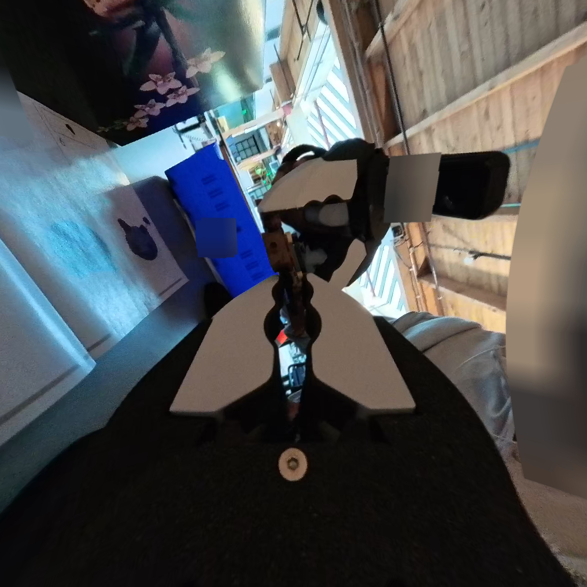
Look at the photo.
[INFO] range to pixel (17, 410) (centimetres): 9.4
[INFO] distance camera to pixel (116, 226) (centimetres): 22.0
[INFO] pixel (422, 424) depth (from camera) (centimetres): 6.0
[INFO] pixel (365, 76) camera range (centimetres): 350.9
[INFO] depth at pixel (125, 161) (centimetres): 29.7
